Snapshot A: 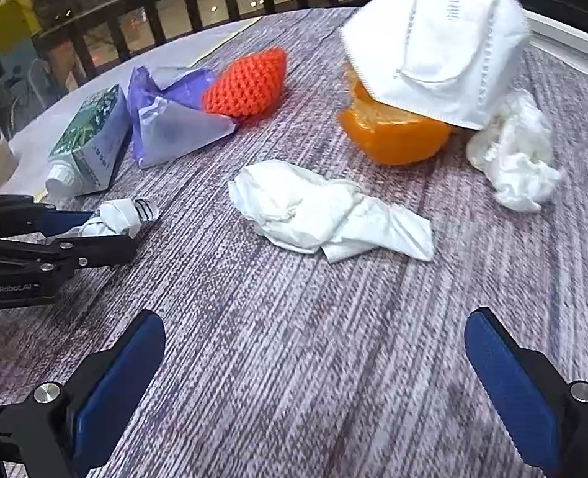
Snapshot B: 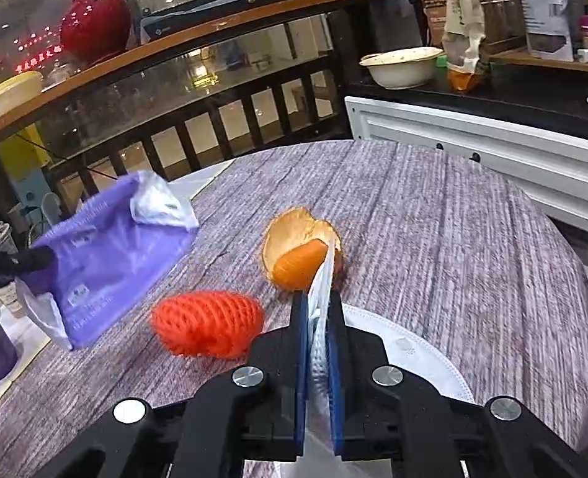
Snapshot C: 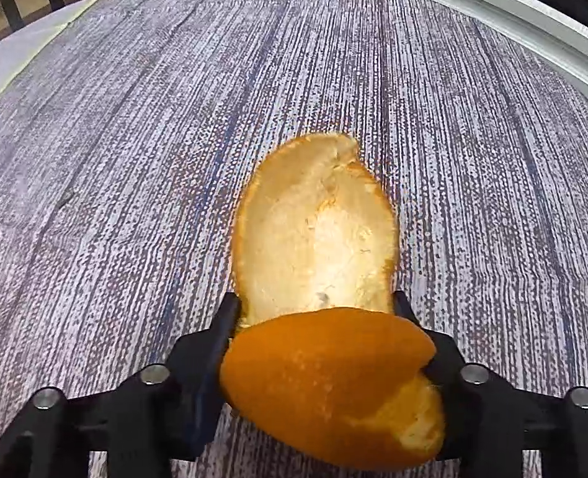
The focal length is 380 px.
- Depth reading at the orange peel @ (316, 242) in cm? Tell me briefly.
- About 11.9 cm from the camera.
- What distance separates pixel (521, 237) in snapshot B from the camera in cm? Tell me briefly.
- 31.9 cm, roughly.
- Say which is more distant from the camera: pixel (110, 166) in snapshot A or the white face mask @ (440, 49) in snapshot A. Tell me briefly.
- It's pixel (110, 166) in snapshot A.
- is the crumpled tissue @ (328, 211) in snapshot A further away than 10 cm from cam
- yes
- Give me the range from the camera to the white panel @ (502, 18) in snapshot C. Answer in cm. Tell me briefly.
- Maybe 35.5 cm.
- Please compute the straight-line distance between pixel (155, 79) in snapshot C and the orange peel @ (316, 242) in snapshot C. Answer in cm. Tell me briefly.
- I get 18.9 cm.
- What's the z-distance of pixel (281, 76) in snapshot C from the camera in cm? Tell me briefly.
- It's roughly 22.5 cm from the lens.
